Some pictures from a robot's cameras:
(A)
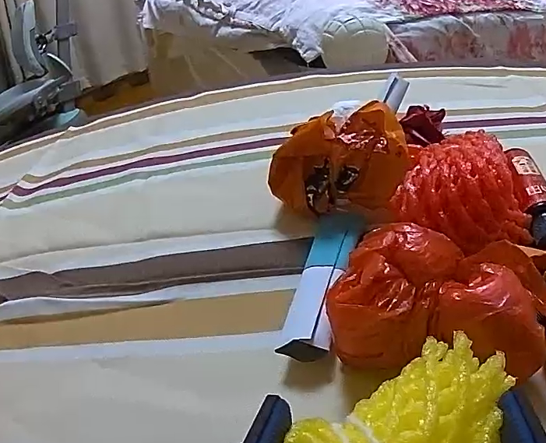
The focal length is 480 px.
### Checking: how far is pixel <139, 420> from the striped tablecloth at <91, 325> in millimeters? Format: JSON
{"value_mm": 67}

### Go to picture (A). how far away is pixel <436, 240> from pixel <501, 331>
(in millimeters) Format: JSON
{"value_mm": 39}

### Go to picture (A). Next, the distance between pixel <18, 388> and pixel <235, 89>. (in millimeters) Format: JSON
{"value_mm": 329}

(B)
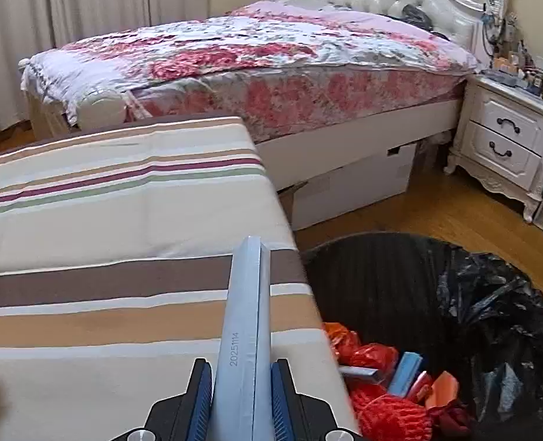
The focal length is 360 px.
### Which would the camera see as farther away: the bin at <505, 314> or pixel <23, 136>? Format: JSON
{"value": "pixel <23, 136>"}

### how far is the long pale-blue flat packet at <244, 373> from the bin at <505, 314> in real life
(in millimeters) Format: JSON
{"value_mm": 303}

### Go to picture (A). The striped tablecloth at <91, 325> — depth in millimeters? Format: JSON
{"value_mm": 220}

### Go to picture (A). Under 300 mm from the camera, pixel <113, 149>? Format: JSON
{"value": false}

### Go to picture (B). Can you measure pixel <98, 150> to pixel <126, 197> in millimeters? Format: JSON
{"value_mm": 123}

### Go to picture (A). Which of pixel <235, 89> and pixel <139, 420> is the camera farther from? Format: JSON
{"value": "pixel <235, 89>"}

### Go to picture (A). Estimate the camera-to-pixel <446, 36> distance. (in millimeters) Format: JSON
{"value_mm": 693}

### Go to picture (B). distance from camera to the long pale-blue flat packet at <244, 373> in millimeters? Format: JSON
{"value_mm": 109}

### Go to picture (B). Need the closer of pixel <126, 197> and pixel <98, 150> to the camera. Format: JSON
{"value": "pixel <126, 197>"}

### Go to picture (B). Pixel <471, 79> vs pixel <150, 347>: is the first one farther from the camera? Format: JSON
{"value": true}

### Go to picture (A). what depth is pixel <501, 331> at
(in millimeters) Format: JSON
{"value_mm": 129}

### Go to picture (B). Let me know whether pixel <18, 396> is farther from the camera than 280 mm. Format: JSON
{"value": false}

